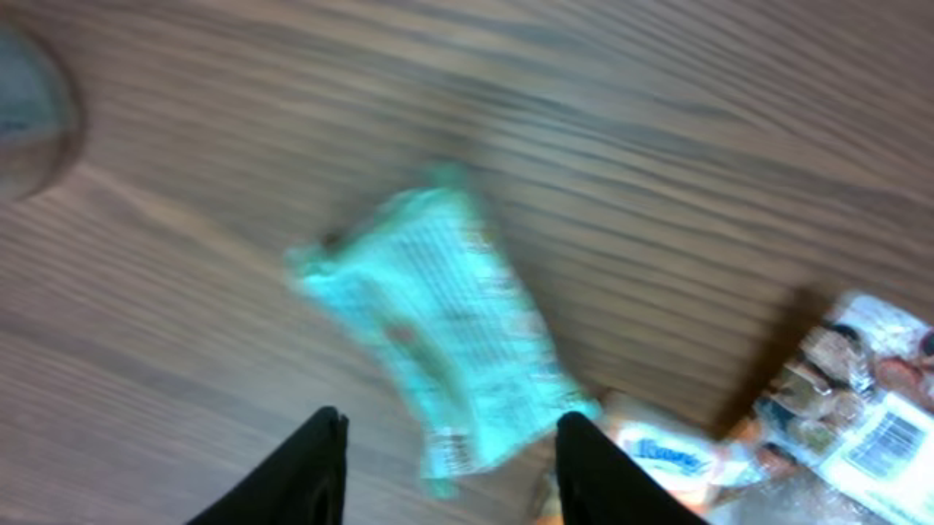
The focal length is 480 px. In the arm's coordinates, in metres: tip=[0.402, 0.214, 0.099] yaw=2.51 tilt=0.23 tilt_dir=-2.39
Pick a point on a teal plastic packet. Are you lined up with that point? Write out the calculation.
Teal plastic packet: at (416, 285)
Going straight down, the gripper lands at: (455, 317)
Offset right in the image ≈ -0.014 m
Offset up in the image ≈ 0.012 m
Image right, in the arm's axes = (cos(yaw), sin(yaw)) = (cos(2.51), sin(2.51)) = (-0.807, 0.590)
Image up, in the arm's axes = (-sin(yaw), cos(yaw)) = (-0.590, -0.807)
Move = offset right × image right + offset up × image up = -0.014 × (-0.807, 0.590) + 0.012 × (-0.590, -0.807) = (0.004, -0.018) m
Target = tip + move = (0.402, 0.214) + (0.004, -0.018) = (0.406, 0.196) m
Length of the move = √(0.004² + (-0.018)²) = 0.018 m
Lined up (within 0.02 m)? 0.018 < 0.02, so yes
